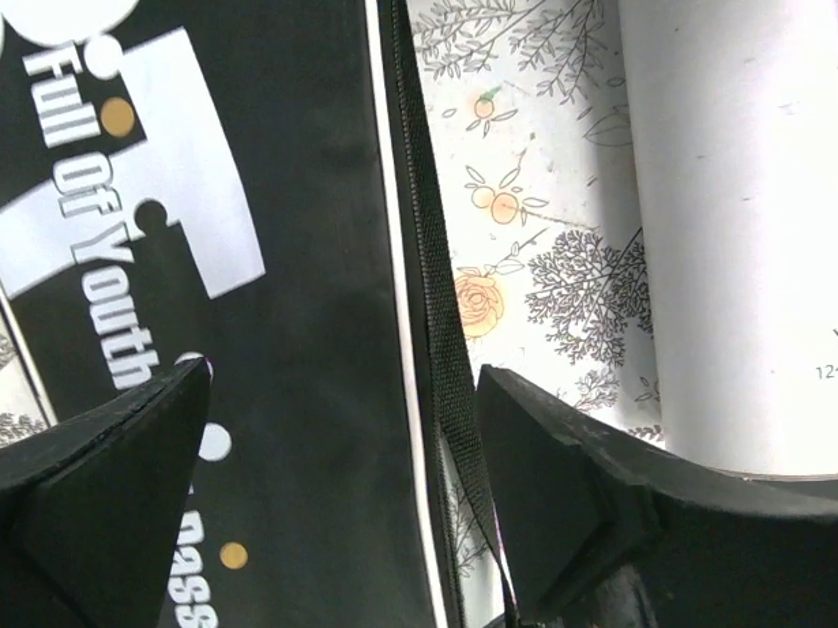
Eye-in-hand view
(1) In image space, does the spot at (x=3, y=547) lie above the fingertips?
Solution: no
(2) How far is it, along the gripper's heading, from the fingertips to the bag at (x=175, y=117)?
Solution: 0.108 m
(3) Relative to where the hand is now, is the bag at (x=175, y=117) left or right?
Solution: left
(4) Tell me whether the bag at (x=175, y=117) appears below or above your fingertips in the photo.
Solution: above
